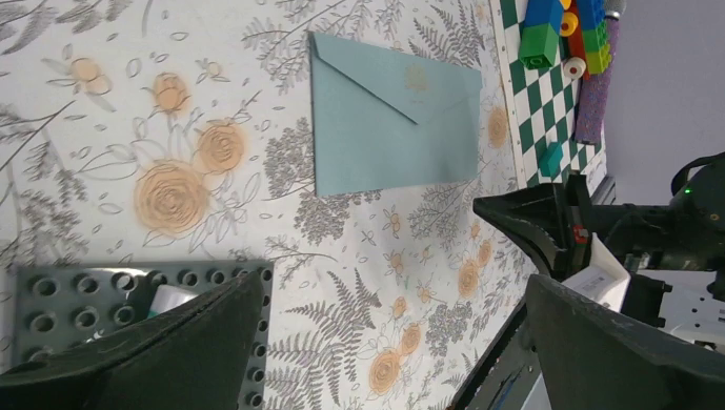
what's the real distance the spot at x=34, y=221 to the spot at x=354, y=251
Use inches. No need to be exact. approximately 8 in
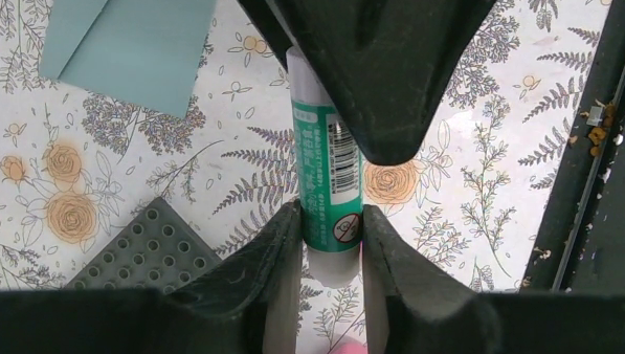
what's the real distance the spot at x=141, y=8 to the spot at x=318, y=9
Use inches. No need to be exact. approximately 11 in
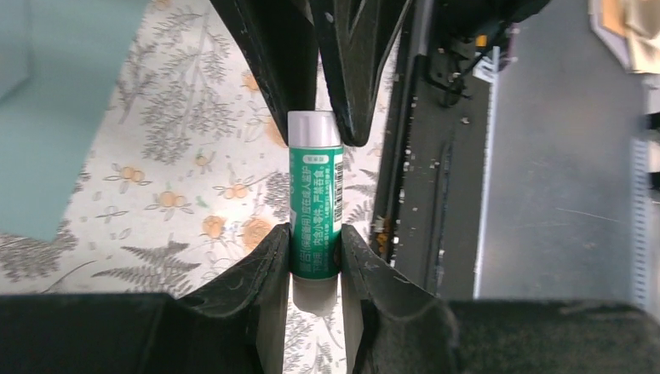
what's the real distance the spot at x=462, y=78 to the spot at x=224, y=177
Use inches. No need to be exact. approximately 12 in
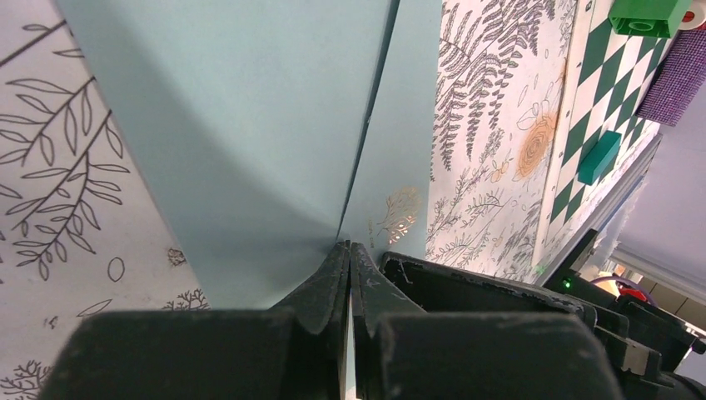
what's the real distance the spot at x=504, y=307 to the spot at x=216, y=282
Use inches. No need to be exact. approximately 5 in
